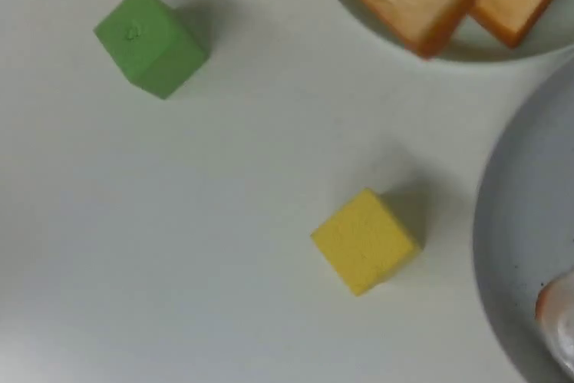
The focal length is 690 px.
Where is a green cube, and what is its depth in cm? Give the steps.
Location: (153, 48)
Opposite edges: (123, 71), (177, 18)
Size in the image = √((177 - 123)² + (71 - 18)²) = 76 px
True size ≈ 3.8 cm
Distance = focal length × true size / size in the image = 690 × 3.8 / 76 = 34.5 cm
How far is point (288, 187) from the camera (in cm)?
36.2
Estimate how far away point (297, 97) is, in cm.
36.1
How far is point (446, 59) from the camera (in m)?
0.328
